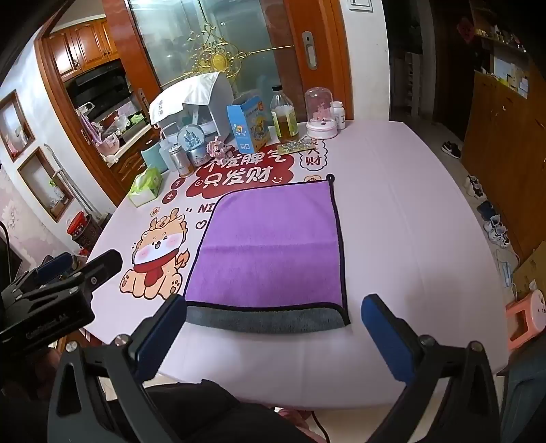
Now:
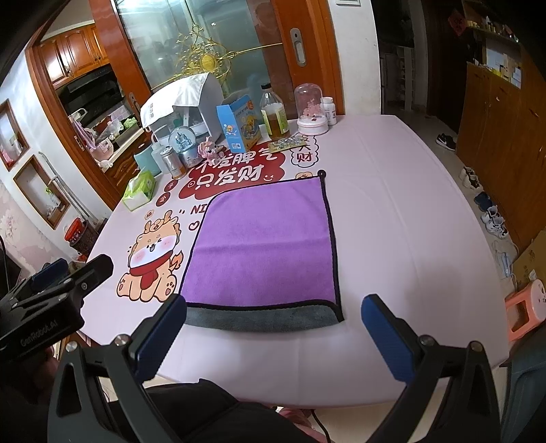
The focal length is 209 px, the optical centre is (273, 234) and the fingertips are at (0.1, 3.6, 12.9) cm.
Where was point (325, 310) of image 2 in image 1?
[332, 313]
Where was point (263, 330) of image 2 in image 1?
[269, 331]
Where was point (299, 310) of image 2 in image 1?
[305, 313]
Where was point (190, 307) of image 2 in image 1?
[195, 306]
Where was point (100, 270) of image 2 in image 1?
[109, 265]
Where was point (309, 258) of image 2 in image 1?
[316, 261]
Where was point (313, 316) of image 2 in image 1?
[319, 319]
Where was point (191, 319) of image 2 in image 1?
[196, 318]
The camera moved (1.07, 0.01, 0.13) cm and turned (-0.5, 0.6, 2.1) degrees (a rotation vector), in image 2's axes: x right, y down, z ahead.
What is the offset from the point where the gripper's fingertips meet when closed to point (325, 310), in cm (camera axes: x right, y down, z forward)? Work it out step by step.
Match in image 1: (332, 313)
Lens distortion: small
Without the rotation = (332, 313) rotated by (0.5, -0.6, -2.1) degrees = (332, 309)
Parallax in x = 332 - 325 = 7 px, too small to triangulate
Estimated depth: about 28.2 cm
Right of the camera: about 7.5 cm
Down from the camera: about 11.0 cm
Offset = (right, down, depth) - fingertips = (7.5, 11.0, 28.2) - (0.1, 3.6, 12.9) = (7.4, 7.4, 15.3) cm
Between the fingers? no
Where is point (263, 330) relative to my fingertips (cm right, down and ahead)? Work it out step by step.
Match in image 1: (269, 331)
Lens distortion: small
Without the rotation = (269, 331) rotated by (0.5, -0.6, -2.1) degrees = (270, 329)
Parallax in x = 270 - 263 = 7 px, too small to triangulate
Estimated depth: about 29.8 cm
Right of the camera: about -1.6 cm
Down from the camera: about 14.7 cm
Offset = (right, down, depth) - fingertips = (-1.6, 14.7, 29.8) - (0.1, 3.6, 12.9) = (-1.7, 11.1, 16.9) cm
Between the fingers? no
